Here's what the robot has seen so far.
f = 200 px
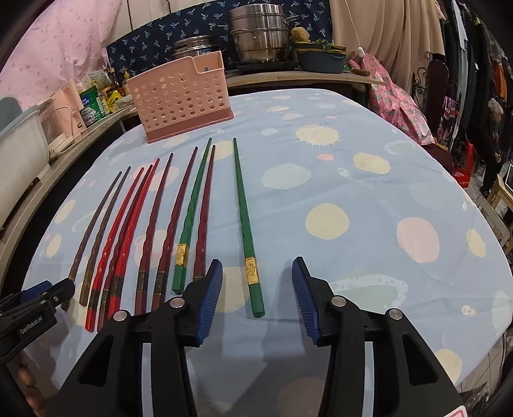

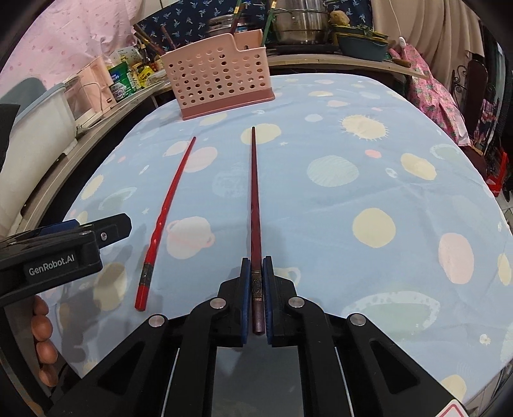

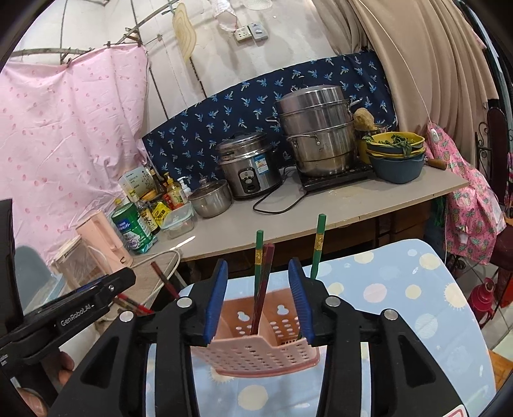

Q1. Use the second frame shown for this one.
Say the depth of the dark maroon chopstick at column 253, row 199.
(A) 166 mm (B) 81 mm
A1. (A)

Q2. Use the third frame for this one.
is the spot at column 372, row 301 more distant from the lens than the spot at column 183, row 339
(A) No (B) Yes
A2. (B)

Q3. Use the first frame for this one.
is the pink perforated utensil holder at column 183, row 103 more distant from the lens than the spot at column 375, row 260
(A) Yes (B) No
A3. (A)

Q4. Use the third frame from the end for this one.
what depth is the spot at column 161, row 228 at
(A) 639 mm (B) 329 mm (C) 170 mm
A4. (C)

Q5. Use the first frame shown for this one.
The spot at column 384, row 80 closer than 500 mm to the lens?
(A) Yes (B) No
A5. (B)

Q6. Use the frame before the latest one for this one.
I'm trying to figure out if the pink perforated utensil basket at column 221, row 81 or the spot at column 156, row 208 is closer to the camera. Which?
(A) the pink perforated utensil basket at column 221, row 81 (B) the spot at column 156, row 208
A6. (B)

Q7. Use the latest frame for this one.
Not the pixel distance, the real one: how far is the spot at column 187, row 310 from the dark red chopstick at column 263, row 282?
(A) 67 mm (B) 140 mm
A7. (B)

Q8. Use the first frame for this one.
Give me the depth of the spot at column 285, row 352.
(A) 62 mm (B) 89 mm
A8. (B)

